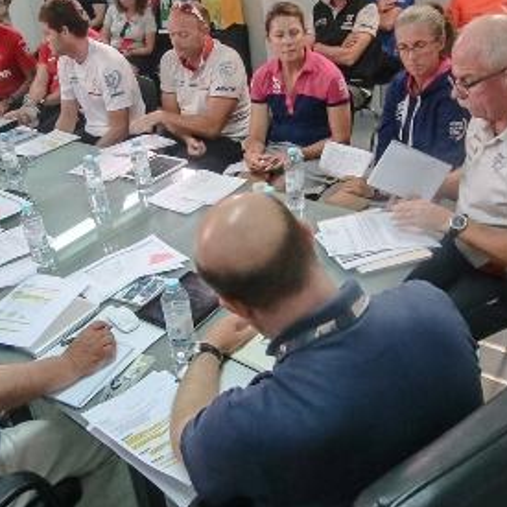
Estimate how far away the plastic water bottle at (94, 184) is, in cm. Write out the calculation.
Edge pixels: (89, 154), (103, 222)
Physical span: about 26.6 cm
Span in the image = sqrt((103 - 89)^2 + (222 - 154)^2) = 69 px
Focal length: about 590 px
Distance from the camera = focal length * physical span / span in the image = 590 * 26.6 / 69 = 227.4 cm
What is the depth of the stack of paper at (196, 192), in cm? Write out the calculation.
Edge pixels: (148, 201), (244, 181)
Physical span: about 36.4 cm
Span in the image = sqrt((244 - 148)^2 + (201 - 181)^2) = 98 px
Distance from the camera = focal length * physical span / span in the image = 590 * 36.4 / 98 = 219.1 cm
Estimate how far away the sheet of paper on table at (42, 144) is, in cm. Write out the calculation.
Edge pixels: (17, 155), (69, 133)
Physical span: about 28.0 cm
Span in the image = sqrt((69 - 17)^2 + (155 - 133)^2) = 56 px
Distance from the camera = focal length * physical span / span in the image = 590 * 28.0 / 56 = 295.0 cm
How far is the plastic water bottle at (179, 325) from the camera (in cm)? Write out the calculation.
Edge pixels: (168, 278), (185, 369)
Physical span: about 22.0 cm
Span in the image = sqrt((185 - 168)^2 + (369 - 278)^2) = 93 px
Distance from the camera = focal length * physical span / span in the image = 590 * 22.0 / 93 = 139.6 cm
